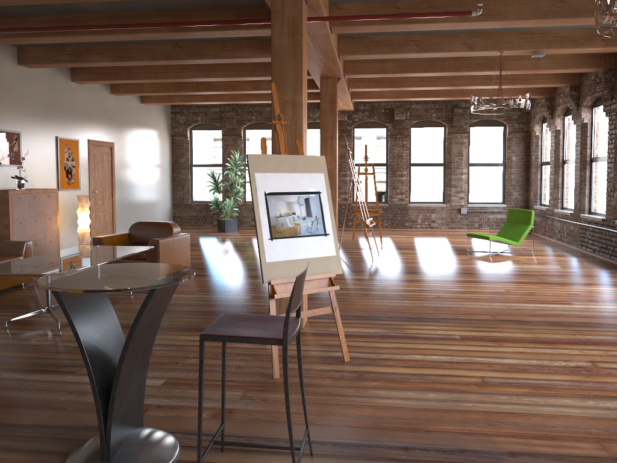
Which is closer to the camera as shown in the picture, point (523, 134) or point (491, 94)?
point (491, 94)

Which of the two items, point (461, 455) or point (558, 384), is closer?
point (461, 455)

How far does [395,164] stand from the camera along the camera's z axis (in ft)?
45.3

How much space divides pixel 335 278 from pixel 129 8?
428 cm

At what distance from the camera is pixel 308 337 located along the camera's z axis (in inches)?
182

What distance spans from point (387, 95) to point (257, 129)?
13.2ft

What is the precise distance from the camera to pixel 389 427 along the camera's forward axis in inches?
117

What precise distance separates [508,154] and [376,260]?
6.48 m

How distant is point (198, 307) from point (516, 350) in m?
3.20

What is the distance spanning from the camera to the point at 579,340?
456 centimetres

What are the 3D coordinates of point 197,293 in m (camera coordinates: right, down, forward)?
(-1.34, 1.04, 6.41)

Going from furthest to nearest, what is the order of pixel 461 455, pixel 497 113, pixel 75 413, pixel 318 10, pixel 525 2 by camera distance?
pixel 497 113, pixel 525 2, pixel 318 10, pixel 75 413, pixel 461 455

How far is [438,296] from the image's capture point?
6.21 m

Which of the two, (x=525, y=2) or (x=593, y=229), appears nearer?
(x=525, y=2)

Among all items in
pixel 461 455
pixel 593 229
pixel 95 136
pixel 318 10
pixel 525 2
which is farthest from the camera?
pixel 95 136

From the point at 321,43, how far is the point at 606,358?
4.69m

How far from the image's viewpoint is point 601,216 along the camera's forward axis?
31.0 feet

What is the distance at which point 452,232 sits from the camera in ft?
43.9

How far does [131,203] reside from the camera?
12.1 metres

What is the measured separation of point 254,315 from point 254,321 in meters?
0.09

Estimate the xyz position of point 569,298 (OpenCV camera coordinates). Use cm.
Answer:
(300, 105, 614)

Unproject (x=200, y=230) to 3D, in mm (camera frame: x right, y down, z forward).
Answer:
(-2816, 619, 13899)

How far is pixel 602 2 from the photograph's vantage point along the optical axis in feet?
10.4
